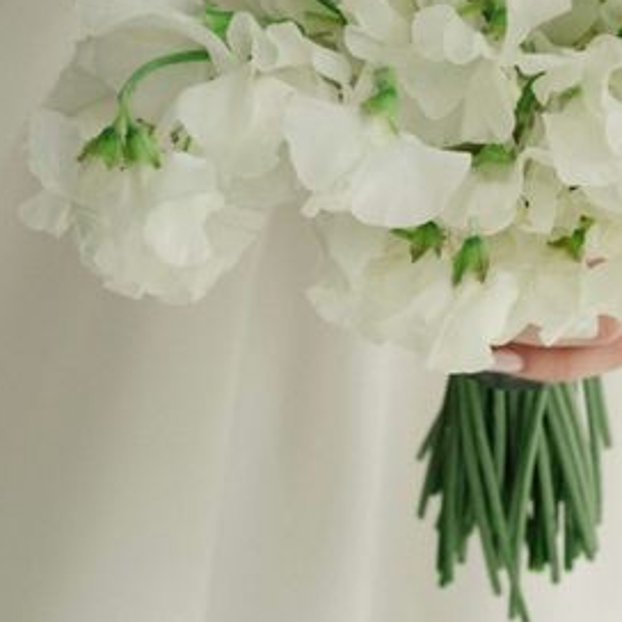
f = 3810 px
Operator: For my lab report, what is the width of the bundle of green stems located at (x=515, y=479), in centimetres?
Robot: 6.3 centimetres
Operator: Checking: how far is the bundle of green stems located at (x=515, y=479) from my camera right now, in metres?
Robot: 1.377 metres
